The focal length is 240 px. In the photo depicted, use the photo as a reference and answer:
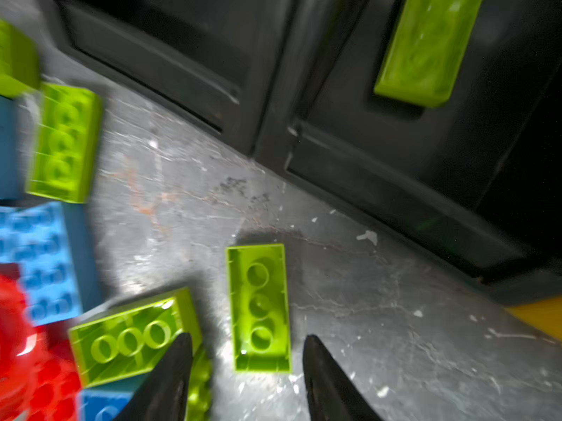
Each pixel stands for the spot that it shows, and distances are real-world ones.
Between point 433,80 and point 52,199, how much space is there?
0.746 feet

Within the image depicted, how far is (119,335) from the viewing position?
120 millimetres

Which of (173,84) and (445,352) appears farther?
(445,352)

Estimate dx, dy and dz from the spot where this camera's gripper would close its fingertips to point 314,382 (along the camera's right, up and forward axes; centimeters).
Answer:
(2.5, -0.4, -1.1)

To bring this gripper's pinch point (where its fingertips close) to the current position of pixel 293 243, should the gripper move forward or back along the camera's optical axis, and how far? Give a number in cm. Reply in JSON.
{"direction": "forward", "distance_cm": 4.6}

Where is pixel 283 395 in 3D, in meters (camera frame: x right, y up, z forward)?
(0.001, -0.102, 0.140)

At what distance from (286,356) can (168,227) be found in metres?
0.098

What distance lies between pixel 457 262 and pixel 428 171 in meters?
0.048

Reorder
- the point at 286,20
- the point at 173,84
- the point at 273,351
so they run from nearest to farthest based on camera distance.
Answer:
1. the point at 286,20
2. the point at 173,84
3. the point at 273,351

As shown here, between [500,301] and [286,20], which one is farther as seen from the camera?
[500,301]

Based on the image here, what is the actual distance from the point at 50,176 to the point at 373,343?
212mm

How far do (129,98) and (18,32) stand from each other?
0.242 feet

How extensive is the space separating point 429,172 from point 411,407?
0.391ft

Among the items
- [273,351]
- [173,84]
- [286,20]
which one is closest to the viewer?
[286,20]

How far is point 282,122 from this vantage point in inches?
3.48

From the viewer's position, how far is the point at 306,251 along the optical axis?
0.139m

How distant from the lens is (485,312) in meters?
0.140

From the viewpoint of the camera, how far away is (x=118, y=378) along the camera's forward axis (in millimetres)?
116

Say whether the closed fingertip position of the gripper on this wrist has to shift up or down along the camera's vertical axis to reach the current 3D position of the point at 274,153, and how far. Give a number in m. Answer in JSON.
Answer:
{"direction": "up", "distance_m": 0.073}

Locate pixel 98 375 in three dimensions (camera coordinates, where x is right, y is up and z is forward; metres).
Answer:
(-0.102, -0.087, 0.119)

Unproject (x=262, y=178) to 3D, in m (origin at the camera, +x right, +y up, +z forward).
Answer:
(-0.012, 0.017, 0.139)

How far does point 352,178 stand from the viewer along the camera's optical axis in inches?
3.82

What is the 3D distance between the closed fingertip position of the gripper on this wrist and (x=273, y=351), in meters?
0.047

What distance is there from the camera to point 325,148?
0.093 m

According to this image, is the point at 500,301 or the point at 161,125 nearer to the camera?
the point at 500,301

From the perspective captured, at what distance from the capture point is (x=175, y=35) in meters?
0.135

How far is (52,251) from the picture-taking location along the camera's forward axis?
11.9cm
